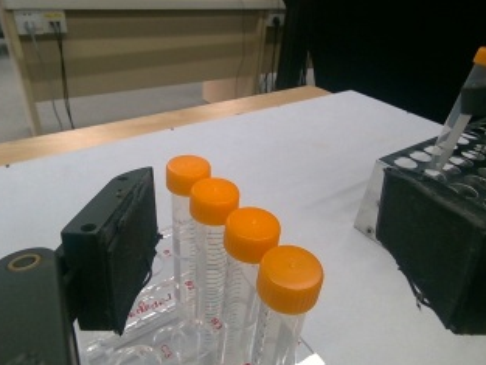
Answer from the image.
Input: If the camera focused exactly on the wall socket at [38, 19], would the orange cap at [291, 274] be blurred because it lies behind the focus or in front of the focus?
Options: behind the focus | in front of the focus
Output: in front of the focus
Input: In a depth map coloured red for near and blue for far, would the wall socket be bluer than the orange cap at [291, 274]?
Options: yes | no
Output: yes
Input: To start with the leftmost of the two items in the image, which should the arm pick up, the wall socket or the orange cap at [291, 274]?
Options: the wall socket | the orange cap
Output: the wall socket
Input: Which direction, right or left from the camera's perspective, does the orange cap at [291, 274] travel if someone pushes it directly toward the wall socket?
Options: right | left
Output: left
